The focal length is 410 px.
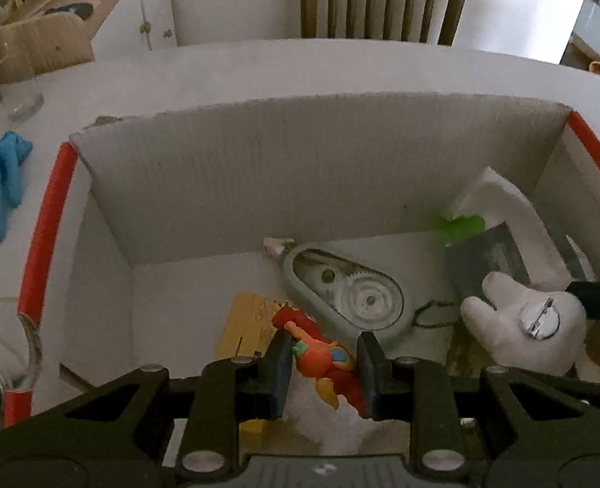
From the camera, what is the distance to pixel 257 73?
382mm

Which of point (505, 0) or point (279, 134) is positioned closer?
point (279, 134)

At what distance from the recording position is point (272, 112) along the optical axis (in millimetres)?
183

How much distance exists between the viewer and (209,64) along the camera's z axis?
0.392 meters

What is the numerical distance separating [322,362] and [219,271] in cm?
12.2

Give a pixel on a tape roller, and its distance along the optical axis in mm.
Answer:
[356,294], 226 mm

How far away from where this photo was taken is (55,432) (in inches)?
2.40

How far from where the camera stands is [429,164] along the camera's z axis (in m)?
0.219

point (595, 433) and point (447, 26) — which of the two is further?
point (447, 26)

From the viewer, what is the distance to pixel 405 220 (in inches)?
10.01

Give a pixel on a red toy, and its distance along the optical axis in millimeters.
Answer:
(323, 360), 144 millimeters

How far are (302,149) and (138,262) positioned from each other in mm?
126

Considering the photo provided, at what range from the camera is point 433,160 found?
8.52 inches

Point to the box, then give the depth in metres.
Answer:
[328,152], 0.206 metres

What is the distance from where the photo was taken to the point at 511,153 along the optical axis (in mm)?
216

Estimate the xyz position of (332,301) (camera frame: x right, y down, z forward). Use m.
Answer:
(0.018, 0.032, 0.224)

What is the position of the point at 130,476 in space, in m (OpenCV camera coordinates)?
(-0.027, 0.037, 0.053)

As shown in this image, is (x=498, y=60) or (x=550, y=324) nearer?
(x=550, y=324)

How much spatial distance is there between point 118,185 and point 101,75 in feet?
0.924

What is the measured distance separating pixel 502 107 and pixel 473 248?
0.268 feet
